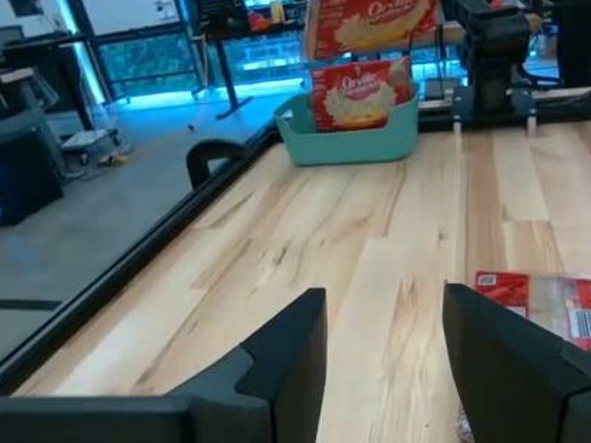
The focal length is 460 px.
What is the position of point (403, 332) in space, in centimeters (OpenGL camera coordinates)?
(8.0, -8.1, -33.1)

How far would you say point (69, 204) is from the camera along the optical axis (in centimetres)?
349.3

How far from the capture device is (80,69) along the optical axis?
182.23 inches

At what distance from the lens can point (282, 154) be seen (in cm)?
75.0

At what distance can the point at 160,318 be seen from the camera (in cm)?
41.4

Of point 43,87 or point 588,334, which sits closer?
point 588,334

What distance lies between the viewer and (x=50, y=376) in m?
0.37

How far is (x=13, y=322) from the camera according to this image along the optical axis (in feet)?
7.00

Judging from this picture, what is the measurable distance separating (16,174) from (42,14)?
1709 millimetres

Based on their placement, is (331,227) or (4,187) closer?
(331,227)

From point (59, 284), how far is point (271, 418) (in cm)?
261.8

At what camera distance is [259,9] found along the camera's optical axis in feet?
13.30

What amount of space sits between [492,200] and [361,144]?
8.04 inches

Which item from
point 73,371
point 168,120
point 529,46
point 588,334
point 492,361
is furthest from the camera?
point 168,120

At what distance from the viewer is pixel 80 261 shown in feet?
8.46

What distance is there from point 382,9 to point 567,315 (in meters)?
0.36

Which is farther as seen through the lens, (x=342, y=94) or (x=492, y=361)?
(x=342, y=94)

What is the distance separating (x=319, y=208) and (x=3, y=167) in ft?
11.35

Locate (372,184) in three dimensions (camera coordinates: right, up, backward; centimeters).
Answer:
(9.7, 4.6, -57.5)

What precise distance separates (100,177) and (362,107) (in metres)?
3.66

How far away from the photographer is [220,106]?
466.3 cm

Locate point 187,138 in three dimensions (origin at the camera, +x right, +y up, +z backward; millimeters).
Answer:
(-963, 744, -4277)

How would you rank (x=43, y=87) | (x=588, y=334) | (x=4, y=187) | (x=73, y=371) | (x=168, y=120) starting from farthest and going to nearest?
(x=168, y=120) → (x=43, y=87) → (x=4, y=187) → (x=73, y=371) → (x=588, y=334)
